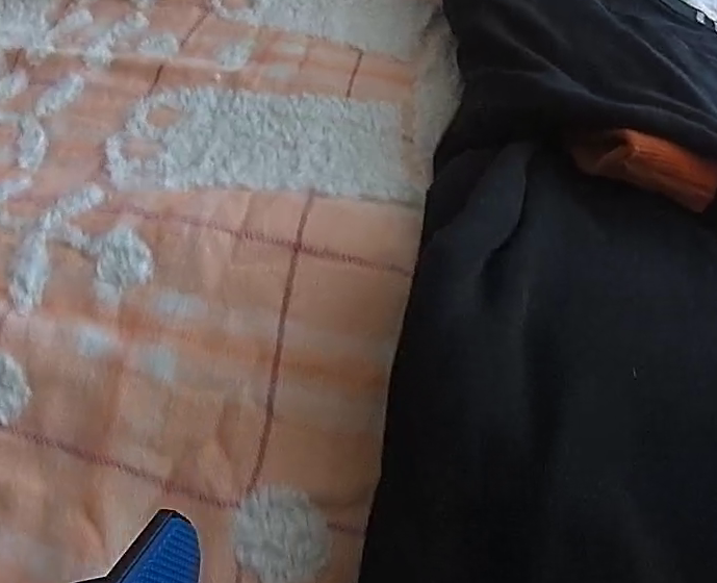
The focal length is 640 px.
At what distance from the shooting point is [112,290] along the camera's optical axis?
172 millimetres

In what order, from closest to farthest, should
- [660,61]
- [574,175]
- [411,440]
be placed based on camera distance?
[411,440]
[574,175]
[660,61]

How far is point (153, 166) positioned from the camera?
0.22m

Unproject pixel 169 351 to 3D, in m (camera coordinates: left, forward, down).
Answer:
(0.050, 0.163, 0.015)

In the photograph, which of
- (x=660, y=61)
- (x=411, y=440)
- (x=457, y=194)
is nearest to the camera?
(x=411, y=440)

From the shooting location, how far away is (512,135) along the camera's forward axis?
0.713ft

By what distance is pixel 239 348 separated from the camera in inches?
6.55

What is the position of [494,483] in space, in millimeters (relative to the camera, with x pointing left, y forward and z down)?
(-30, 138, 43)

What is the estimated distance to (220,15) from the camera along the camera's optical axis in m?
0.29

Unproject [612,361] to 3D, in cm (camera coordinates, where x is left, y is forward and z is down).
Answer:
(-6.8, 16.1, 1.8)

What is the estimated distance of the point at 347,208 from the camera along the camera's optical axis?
0.672ft

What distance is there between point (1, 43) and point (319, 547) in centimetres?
28.2

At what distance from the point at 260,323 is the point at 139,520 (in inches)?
2.40

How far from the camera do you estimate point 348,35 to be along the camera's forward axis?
0.927ft

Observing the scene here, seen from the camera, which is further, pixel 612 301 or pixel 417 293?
pixel 612 301

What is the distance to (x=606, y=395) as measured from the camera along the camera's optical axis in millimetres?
156

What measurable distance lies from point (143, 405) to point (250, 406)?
0.091ft

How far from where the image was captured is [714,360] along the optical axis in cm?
16.9

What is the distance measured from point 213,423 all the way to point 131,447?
22mm

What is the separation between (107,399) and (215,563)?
0.05 m

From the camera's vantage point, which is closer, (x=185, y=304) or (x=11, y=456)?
(x=11, y=456)

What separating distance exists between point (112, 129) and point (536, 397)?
7.25 inches

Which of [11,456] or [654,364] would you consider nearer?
[11,456]
